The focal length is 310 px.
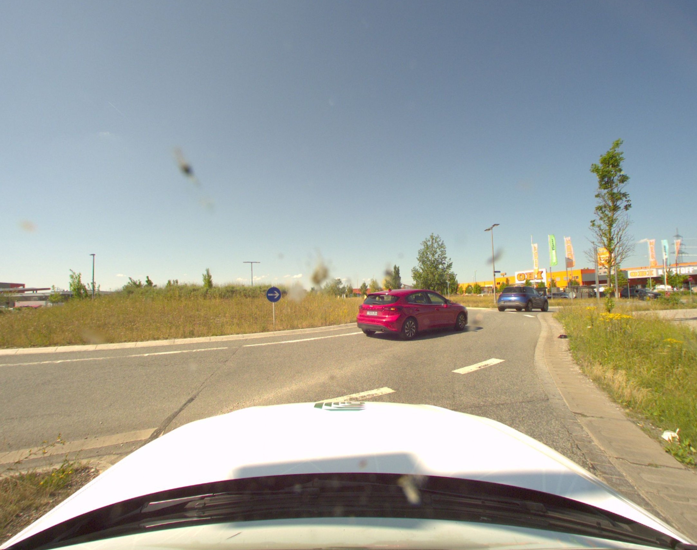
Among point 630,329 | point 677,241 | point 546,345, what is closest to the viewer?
point 546,345

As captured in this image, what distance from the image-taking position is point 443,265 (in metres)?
50.4

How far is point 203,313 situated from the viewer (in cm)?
1287

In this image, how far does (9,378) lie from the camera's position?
557 centimetres

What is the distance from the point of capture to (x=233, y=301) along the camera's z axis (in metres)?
15.2

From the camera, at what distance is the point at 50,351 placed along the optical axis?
816 cm

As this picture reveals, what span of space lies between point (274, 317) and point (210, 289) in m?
8.06

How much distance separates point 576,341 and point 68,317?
18467 mm

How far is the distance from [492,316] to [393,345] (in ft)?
33.5

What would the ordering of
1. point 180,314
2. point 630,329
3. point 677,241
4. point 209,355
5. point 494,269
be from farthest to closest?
1. point 677,241
2. point 494,269
3. point 180,314
4. point 630,329
5. point 209,355

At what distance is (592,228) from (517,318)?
4737 mm

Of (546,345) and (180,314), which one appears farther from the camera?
(180,314)

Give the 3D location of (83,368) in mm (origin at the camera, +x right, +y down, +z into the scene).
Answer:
(-5528, 1935, 6190)

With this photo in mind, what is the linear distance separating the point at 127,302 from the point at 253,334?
8044 millimetres

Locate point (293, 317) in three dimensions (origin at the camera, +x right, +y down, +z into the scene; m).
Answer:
(-2.52, 1.89, 13.92)

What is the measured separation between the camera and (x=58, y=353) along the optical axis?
26.2 ft

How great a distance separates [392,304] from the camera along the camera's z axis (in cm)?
876

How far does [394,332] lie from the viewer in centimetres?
863

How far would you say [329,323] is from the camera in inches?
484

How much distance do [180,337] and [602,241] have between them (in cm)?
1482

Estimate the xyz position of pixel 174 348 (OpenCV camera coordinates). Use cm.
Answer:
(-473, 197, 817)

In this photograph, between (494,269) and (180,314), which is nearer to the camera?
(180,314)

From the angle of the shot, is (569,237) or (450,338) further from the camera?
(569,237)
